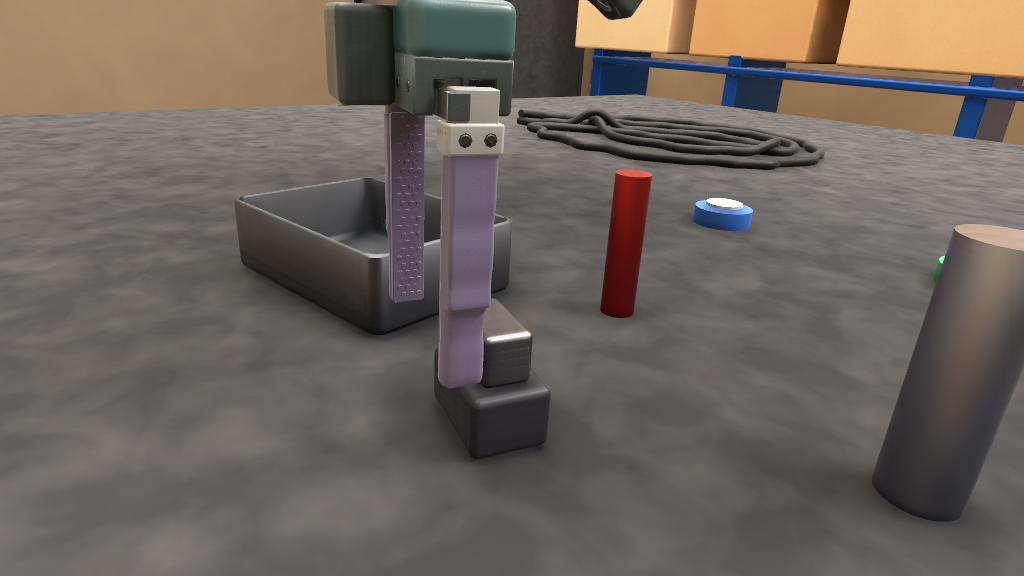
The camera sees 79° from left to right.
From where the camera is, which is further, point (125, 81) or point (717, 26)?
point (125, 81)

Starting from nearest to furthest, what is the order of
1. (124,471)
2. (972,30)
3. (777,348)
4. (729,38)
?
(124,471)
(777,348)
(972,30)
(729,38)

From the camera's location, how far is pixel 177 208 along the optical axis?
632 millimetres

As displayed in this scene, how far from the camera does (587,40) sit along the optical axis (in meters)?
2.97

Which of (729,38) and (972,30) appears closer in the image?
(972,30)

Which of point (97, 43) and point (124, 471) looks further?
point (97, 43)

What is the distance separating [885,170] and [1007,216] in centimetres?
28.1

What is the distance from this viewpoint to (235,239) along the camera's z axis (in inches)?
21.75

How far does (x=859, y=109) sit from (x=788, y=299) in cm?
341.9

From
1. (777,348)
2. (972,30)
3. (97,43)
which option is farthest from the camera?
(97,43)

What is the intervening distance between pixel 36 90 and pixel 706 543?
3.79 meters

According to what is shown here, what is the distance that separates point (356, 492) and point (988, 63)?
2299 millimetres

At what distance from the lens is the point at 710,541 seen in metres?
0.25

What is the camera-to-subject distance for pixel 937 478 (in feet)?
0.84

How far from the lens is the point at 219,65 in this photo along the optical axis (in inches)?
137.48

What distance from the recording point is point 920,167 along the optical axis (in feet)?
3.56

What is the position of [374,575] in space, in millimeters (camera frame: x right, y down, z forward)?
(-49, 103, 223)

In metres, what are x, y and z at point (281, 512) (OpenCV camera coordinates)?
(-0.092, 0.090, 0.249)

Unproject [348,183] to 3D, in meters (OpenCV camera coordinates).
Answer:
(-0.144, -0.092, 0.547)

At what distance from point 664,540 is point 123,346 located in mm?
320

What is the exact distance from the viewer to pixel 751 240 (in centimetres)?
62.8

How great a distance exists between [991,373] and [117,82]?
3.87 meters

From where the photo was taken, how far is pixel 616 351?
1.283ft
